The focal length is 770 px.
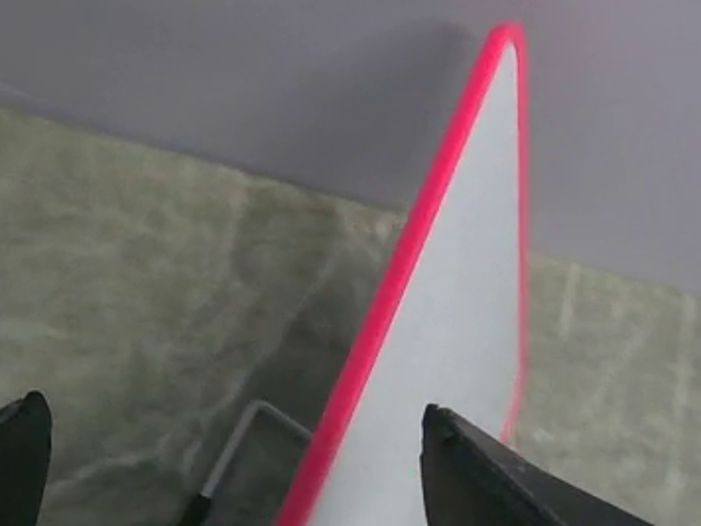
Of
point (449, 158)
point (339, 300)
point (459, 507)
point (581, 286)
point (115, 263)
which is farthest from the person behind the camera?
point (581, 286)

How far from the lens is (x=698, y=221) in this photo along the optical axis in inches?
20.22

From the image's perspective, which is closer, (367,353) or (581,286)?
(367,353)

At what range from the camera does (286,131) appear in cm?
38.5

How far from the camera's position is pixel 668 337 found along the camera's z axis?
64.3cm

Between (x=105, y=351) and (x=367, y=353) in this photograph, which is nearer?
(x=367, y=353)

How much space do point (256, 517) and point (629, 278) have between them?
376 mm

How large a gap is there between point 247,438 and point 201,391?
3.5 centimetres

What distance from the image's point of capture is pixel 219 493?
14.65 inches

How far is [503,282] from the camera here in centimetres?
34.9

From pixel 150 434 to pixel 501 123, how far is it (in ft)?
0.69

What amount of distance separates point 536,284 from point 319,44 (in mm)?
296

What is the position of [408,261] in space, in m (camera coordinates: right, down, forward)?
(0.015, 0.000, 0.213)

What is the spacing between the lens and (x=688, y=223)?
518 mm

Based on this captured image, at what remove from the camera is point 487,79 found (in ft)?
0.82

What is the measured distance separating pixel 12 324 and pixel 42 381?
29 mm

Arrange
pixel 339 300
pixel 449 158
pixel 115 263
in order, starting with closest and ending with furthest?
1. pixel 449 158
2. pixel 115 263
3. pixel 339 300

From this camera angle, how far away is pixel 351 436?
0.636ft

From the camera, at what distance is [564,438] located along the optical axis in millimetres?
541

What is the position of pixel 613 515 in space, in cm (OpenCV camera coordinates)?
(3.2, 3.1, 9.5)

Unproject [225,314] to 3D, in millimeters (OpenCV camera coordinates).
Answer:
(-65, 27, 395)

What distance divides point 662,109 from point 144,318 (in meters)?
0.26

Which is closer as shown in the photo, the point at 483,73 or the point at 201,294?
the point at 483,73
